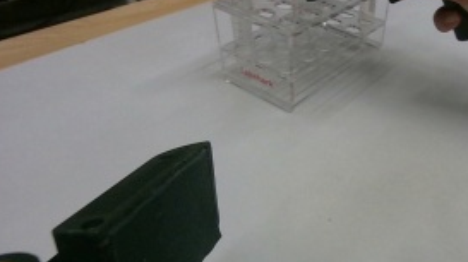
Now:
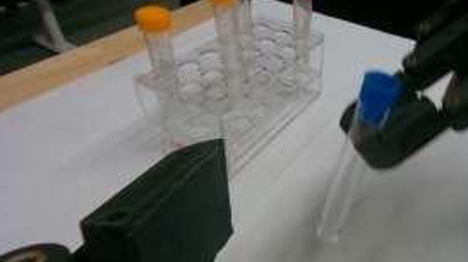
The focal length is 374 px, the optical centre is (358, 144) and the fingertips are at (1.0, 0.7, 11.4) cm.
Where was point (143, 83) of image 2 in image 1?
[220, 7]
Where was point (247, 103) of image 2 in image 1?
[314, 38]
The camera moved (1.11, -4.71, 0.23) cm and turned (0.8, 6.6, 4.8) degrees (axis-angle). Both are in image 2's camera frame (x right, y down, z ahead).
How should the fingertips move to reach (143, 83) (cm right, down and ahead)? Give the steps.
Match in image 1: (220, 7)
Lens distortion: small
Without the rotation = (220, 7) rotated by (-0.8, -6.6, -4.8) degrees = (158, 20)
Disparity in y = 20 - 83 = -63 px
Pixels from centre = 20 - 144 = -124 px
Depth = (focal length * move down - pixels from centre * move ahead) / disparity = (374 * (-4.71) - (-124) * 0.23) / (-63) = (-1761.54 - (-28.52)) / (-63) = -1733.02 / (-63) = 27.5 cm
Right of the camera ≈ -16.0 cm
Down from the camera ≈ -4.6 cm
From the fingertips = (right, down, depth) - fingertips = (-16.0, -4.6, 27.5) - (1.0, 0.7, 11.4) = (-17.0, -5.3, 16.1) cm
Between the fingers? no
